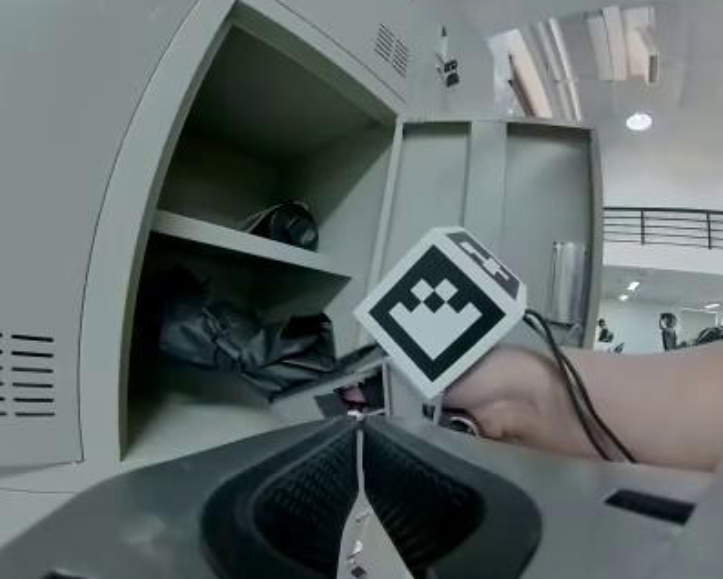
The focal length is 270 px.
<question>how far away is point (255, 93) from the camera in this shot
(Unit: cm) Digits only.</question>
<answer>32.1</answer>
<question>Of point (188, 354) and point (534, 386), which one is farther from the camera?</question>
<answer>point (188, 354)</answer>
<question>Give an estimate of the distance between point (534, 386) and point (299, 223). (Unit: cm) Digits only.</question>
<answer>37.3</answer>
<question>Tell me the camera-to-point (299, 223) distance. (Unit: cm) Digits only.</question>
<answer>41.5</answer>
